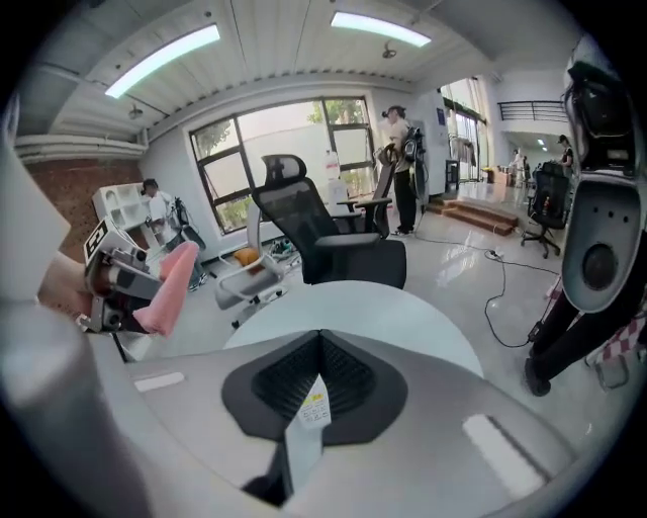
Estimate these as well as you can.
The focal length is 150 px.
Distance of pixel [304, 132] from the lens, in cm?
The camera is 247.0 centimeters from pixel [304, 132].

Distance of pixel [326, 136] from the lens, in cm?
The camera is 258.9 centimeters from pixel [326, 136].

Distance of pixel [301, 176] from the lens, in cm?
The camera is 95.8 centimeters from pixel [301, 176].

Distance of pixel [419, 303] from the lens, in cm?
The camera is 29.0 centimeters from pixel [419, 303].

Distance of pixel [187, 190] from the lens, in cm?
The camera is 215.4 centimeters from pixel [187, 190].

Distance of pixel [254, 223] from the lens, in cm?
The camera is 94.0 centimeters from pixel [254, 223].

